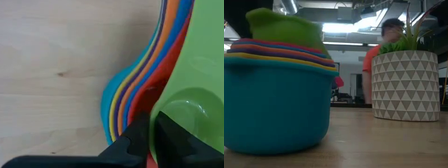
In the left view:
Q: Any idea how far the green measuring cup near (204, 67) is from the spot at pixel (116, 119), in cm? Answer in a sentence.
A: The direct distance between the green measuring cup near (204, 67) and the spot at pixel (116, 119) works out to 6.9 cm.
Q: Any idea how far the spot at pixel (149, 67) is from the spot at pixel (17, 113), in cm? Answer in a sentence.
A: The direct distance between the spot at pixel (149, 67) and the spot at pixel (17, 113) works out to 13.2 cm.
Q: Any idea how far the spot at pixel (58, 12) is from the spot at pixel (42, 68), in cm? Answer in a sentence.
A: The direct distance between the spot at pixel (58, 12) and the spot at pixel (42, 68) works out to 5.4 cm.
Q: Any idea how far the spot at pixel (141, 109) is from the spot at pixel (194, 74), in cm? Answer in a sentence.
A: The direct distance between the spot at pixel (141, 109) and the spot at pixel (194, 74) works out to 4.1 cm.
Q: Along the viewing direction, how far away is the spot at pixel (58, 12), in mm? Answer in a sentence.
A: The z-distance from the camera to the spot at pixel (58, 12) is 175 mm.
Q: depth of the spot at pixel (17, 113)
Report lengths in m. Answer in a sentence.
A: From the viewpoint of this photo, the spot at pixel (17, 113) is 0.178 m away.
